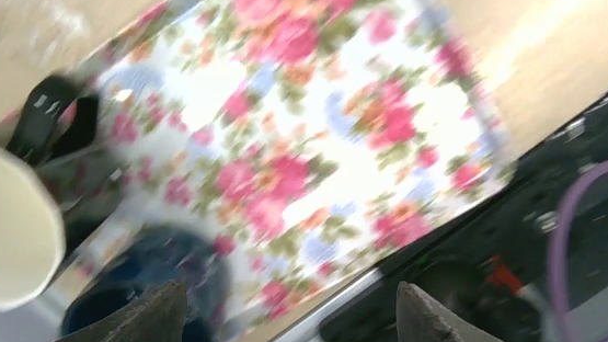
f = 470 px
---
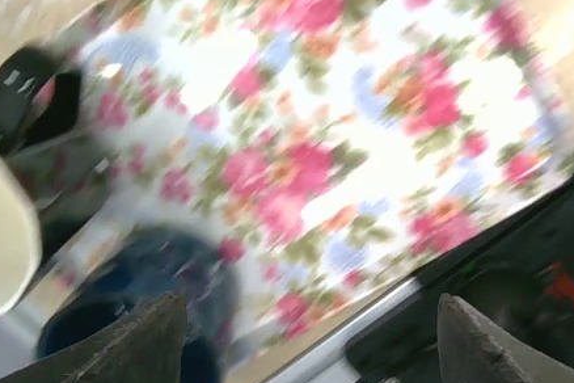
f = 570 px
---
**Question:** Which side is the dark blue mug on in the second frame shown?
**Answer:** left

